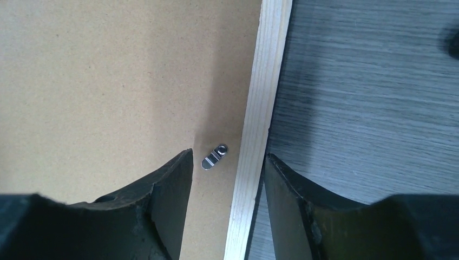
how far sideways is the small metal turn clip from the tool tip Left 8 millimeters.
how far forward must the claw go to be level with the small metal turn clip 6 millimeters.
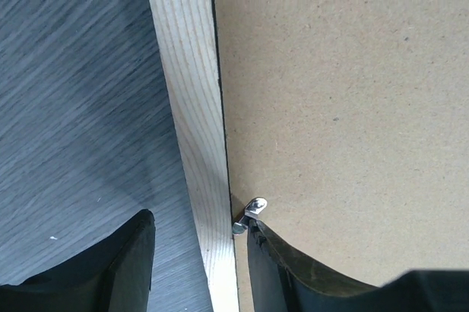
how far sideways is the small metal clip at (x=250, y=215) from the tool tip Right 22 millimeters.
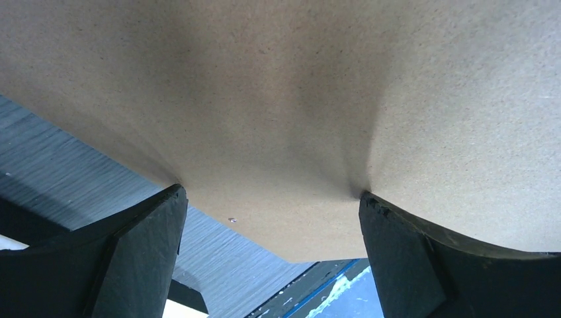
how far sideways is the board at (x=298, y=99) from the tool tip Right 9 millimeters.
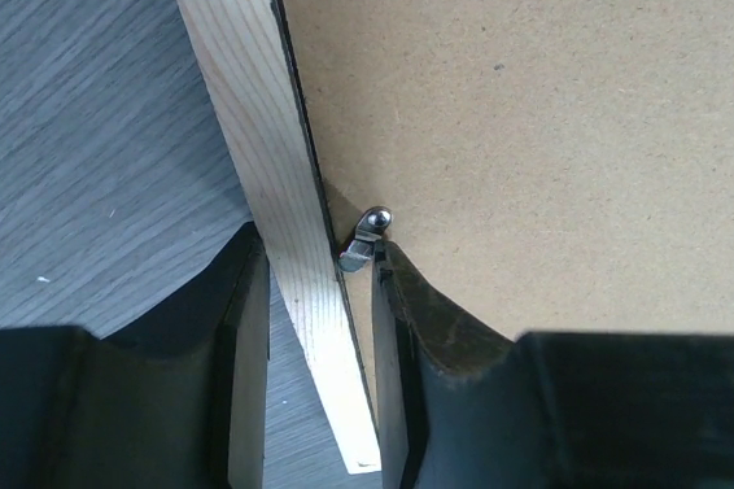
how far sideways is the small metal clip from the tool tip Right 10 millimeters.
